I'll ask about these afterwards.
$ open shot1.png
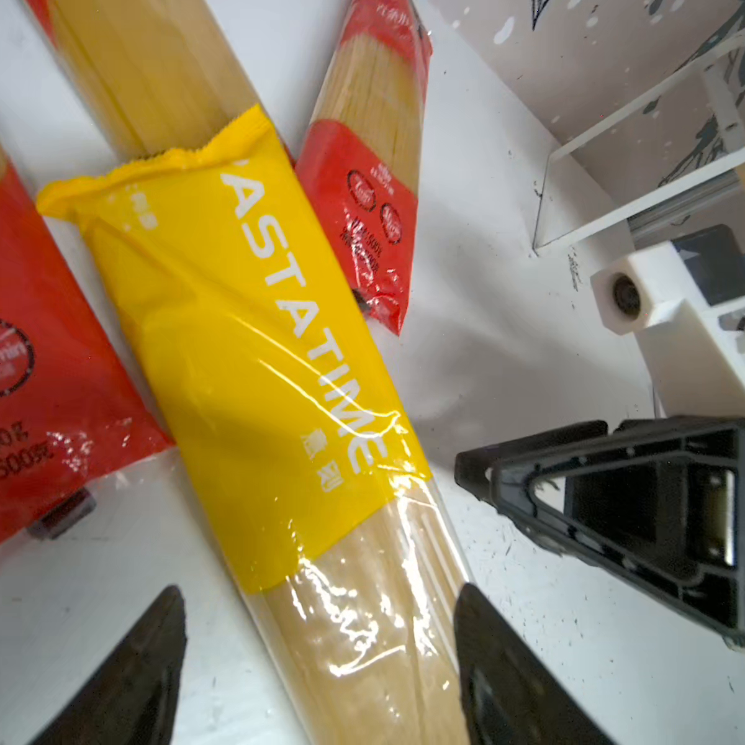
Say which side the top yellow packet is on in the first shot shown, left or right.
left

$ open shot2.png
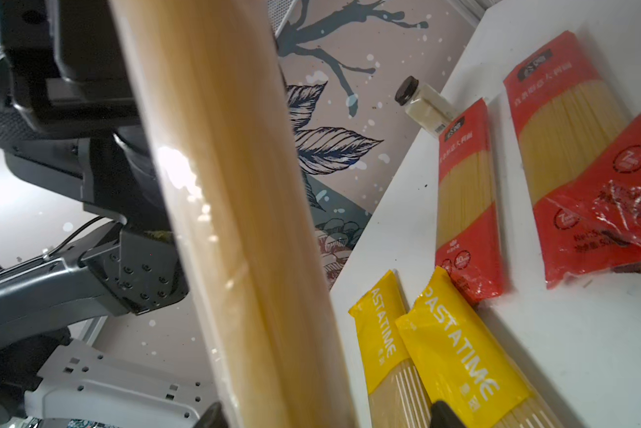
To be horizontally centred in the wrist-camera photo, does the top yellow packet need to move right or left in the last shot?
left

